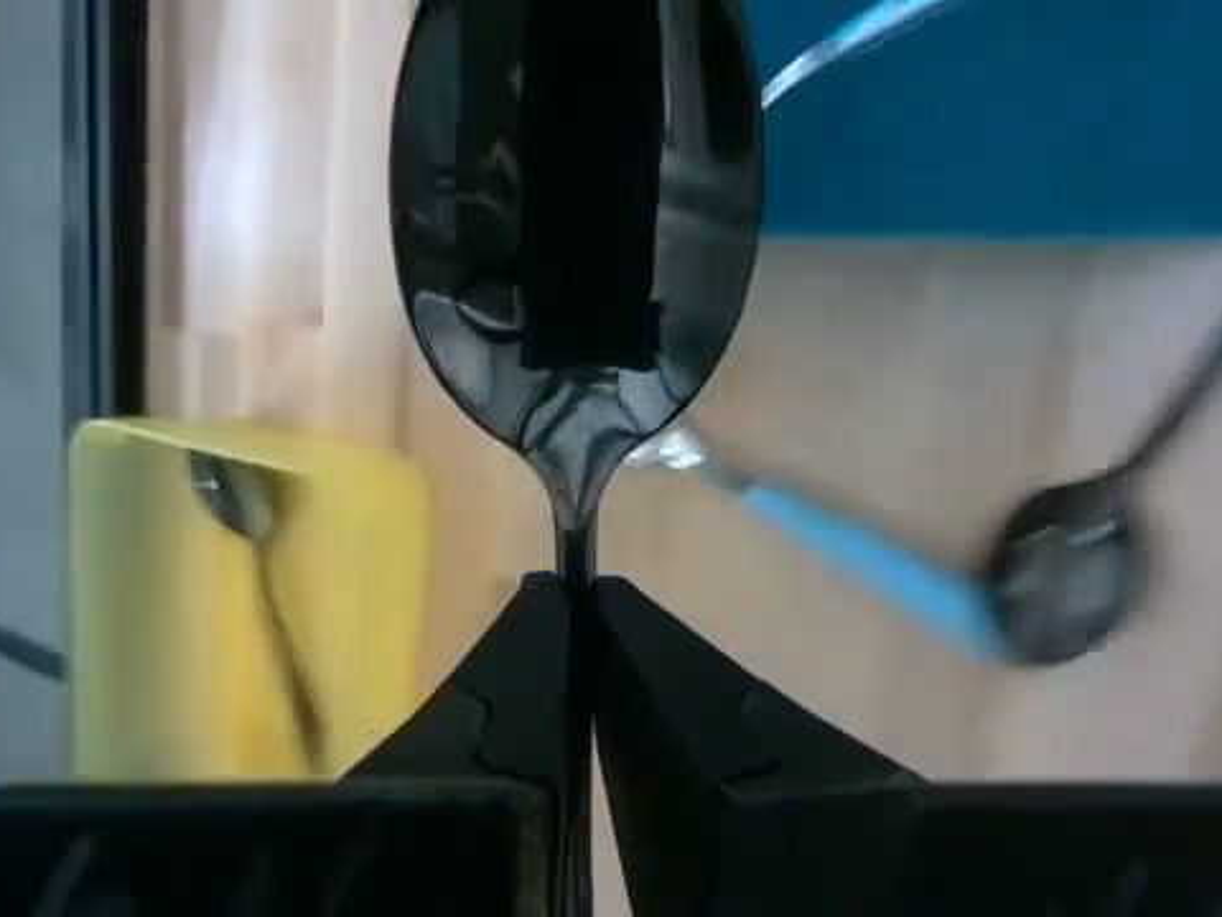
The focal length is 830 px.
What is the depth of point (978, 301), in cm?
23.3
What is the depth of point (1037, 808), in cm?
3.5
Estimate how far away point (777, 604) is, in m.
0.272
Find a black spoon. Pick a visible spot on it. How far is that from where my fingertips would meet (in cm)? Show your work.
Where the fingertips would meet: at (580, 610), depth ≈ 11.0 cm
Black spoon: at (579, 131), depth ≈ 9.4 cm
Ahead = object depth - fingertip depth = 9.4 - 11.0 = -1.6 cm
Right of the fingertips ≈ -0.1 cm
Down from the fingertips ≈ -5.7 cm
Distance = sqrt(ahead^2 + right^2 + down^2) = sqrt((-1.6)^2 + (-0.1)^2 + (-5.7)^2) = 5.9 cm
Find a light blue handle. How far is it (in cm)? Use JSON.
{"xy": [930, 589], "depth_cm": 24.3}
